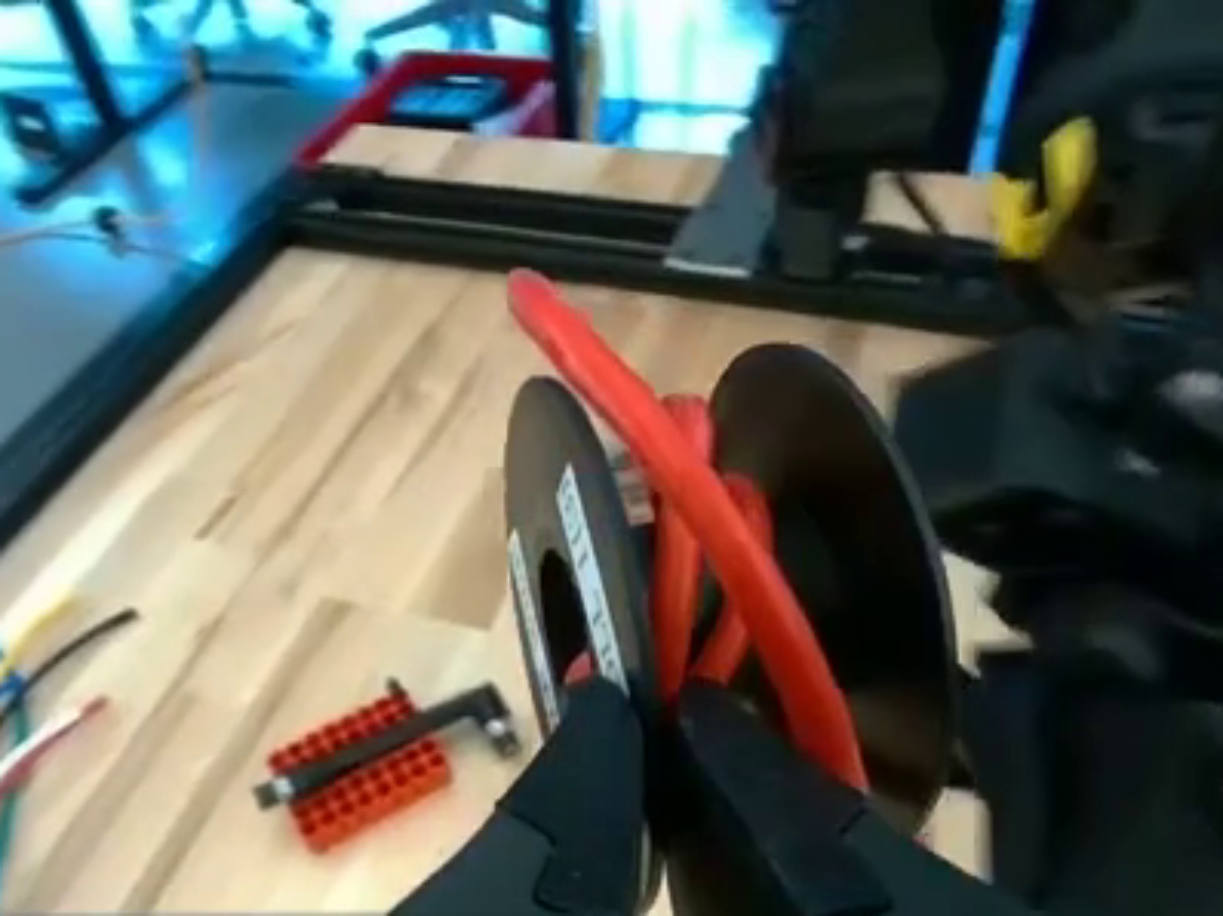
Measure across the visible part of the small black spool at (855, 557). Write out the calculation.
Physical size ≈ 6.4 cm
Endpoints: (757, 349), (952, 763)
Apparent size = √((952 - 757)² + (763 - 349)²) = 458 px
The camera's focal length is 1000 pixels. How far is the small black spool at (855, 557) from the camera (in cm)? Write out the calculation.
Depth = focal length × physical size / apparent size = 1000 × 6.4 / 458 = 14.0 cm
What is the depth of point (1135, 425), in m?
0.18
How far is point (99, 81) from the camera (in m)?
2.87
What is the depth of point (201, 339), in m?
0.65
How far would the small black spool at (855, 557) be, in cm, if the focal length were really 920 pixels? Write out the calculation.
Depth = focal length × physical size / apparent size = 920 × 6.4 / 458 = 12.9 cm
